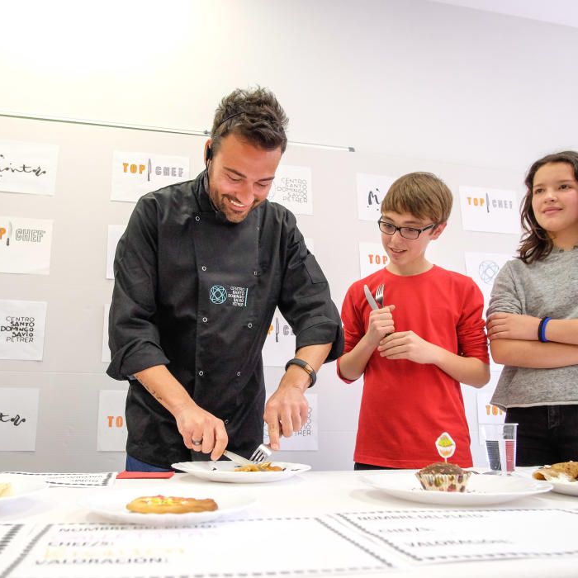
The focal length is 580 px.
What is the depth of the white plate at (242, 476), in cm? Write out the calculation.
Edges: (174, 468), (310, 468)
Actual span ≈ 24.6 cm
Apparent span = 310 - 174 = 136 px
Depth = focal length * actual span / apparent span = 580 * 24.6 / 136 = 104.9 cm
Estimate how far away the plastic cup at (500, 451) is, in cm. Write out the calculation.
Edges: (498, 423), (498, 473)
Actual span ≈ 9.4 cm
Apparent span = 473 - 423 = 50 px
Depth = focal length * actual span / apparent span = 580 * 9.4 / 50 = 109.0 cm
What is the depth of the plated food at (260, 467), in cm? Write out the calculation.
Edges: (235, 469), (284, 468)
Actual span ≈ 9.7 cm
Apparent span = sqrt((284 - 235)^2 + (469 - 468)^2) = 49 px
Depth = focal length * actual span / apparent span = 580 * 9.7 / 49 = 114.8 cm
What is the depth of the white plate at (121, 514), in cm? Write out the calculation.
Edges: (88, 507), (250, 507)
Actual span ≈ 18.9 cm
Apparent span = 250 - 88 = 162 px
Depth = focal length * actual span / apparent span = 580 * 18.9 / 162 = 67.7 cm
